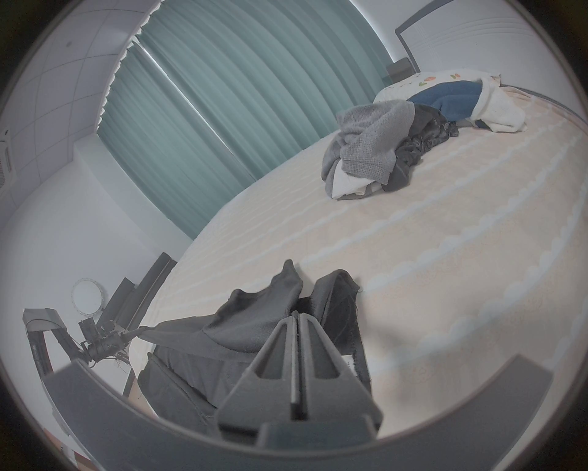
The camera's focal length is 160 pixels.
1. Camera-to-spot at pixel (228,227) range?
approx. 0.72 metres
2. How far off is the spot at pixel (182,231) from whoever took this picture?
approx. 2.29 metres
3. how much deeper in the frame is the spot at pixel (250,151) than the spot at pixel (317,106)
approx. 0.32 metres
